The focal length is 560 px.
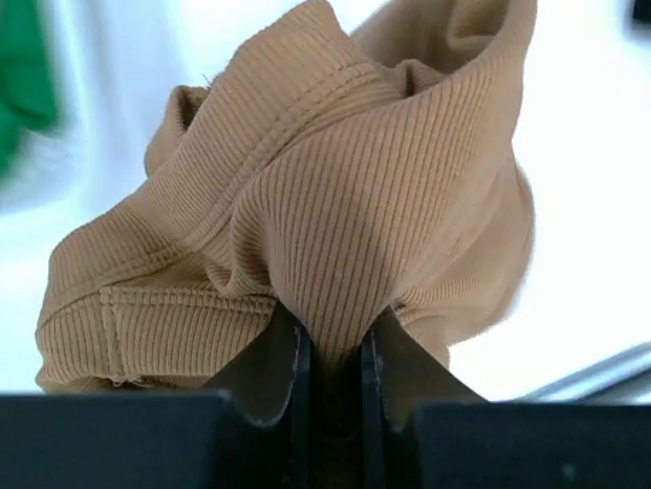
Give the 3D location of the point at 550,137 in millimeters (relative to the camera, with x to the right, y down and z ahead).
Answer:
(148, -71, 355)

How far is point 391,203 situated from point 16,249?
1.058ft

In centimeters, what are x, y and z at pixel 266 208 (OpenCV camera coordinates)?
(-1.0, -0.6, 9.9)

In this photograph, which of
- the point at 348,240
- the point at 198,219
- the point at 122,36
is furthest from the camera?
the point at 122,36

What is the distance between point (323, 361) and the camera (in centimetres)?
9.8

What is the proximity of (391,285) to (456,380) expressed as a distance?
0.021 m

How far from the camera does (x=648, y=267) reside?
35.8cm

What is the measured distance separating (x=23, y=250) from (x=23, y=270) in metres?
0.012

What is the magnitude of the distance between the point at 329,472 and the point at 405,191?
1.93 inches

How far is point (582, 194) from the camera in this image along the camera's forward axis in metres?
0.356

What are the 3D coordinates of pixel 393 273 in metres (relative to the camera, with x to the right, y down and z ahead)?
(0.012, 0.005, 0.097)

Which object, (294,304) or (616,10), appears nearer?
(294,304)

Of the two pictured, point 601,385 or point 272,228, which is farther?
point 601,385

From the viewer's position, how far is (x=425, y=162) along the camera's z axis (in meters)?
0.100

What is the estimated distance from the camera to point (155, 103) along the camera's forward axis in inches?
13.73

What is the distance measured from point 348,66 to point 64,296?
86 millimetres

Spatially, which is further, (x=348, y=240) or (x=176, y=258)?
(x=176, y=258)

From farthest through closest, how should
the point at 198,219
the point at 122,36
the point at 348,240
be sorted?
1. the point at 122,36
2. the point at 198,219
3. the point at 348,240

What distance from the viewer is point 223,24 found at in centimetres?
34.9

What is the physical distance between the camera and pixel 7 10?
28.7 centimetres

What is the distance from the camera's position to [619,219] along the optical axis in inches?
14.04

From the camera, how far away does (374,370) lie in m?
0.090

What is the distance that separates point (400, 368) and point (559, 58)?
33.2 cm
